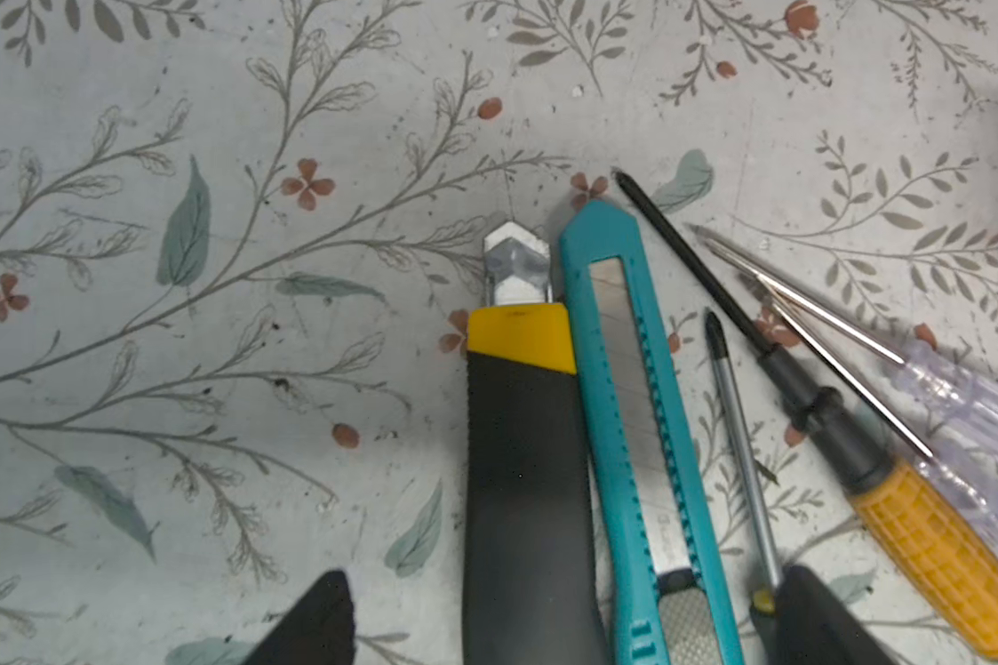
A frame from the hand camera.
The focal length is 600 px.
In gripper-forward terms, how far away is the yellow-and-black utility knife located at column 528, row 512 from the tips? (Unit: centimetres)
5 cm.

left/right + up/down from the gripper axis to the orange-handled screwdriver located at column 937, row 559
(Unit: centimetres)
Right by 10 cm, then down by 5 cm.

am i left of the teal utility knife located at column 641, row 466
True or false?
True.

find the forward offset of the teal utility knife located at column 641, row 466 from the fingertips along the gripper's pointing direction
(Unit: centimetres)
7 cm.

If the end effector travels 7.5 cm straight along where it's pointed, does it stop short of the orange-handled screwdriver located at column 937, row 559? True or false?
False.

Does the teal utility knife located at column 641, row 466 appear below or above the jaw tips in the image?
Above.

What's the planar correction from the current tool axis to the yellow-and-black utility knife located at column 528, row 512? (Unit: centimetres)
Left by 1 cm, then down by 4 cm.

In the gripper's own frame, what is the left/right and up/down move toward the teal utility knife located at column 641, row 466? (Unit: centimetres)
Right by 2 cm, then down by 4 cm.

